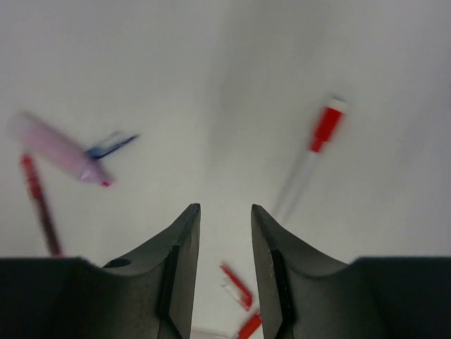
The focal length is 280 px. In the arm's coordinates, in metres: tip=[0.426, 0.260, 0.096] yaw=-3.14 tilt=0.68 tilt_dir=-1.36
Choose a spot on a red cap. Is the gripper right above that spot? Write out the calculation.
Red cap: pixel (334, 111)
Spot straight below the gripper: (242, 175)
Error right in the image ≈ 0.068 m
Error up in the image ≈ 0.051 m
Image right, in the arm's axes = (cos(yaw), sin(yaw)) = (cos(-3.14), sin(-3.14)) = (-1.000, -0.002)
Image up, in the arm's axes = (-sin(yaw), cos(yaw)) = (0.002, -1.000)
Move = error right × image right + error up × image up = 0.068 × (-1.000, -0.002) + 0.051 × (0.002, -1.000) = (-0.068, -0.051) m
Target = tip + move = (0.426, 0.260) + (-0.068, -0.051) = (0.358, 0.209) m
Length of the move = √((-0.068)² + (-0.051)²) = 0.085 m
Lined up (within 0.02 m)? 0.085 ≥ 0.02, so no
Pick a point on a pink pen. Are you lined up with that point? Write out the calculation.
Pink pen: pixel (39, 138)
Spot straight below the gripper: (242, 175)
Error right in the image ≈ -0.183 m
Error up in the image ≈ 0.029 m
Image right, in the arm's axes = (cos(yaw), sin(yaw)) = (cos(-3.14), sin(-3.14)) = (-1.000, -0.002)
Image up, in the arm's axes = (-sin(yaw), cos(yaw)) = (0.002, -1.000)
Move = error right × image right + error up × image up = -0.183 × (-1.000, -0.002) + 0.029 × (0.002, -1.000) = (0.183, -0.029) m
Target = tip + move = (0.426, 0.260) + (0.183, -0.029) = (0.609, 0.231) m
Length of the move = √(0.183² + (-0.029)²) = 0.185 m
Lined up (within 0.02 m)? 0.185 ≥ 0.02, so no
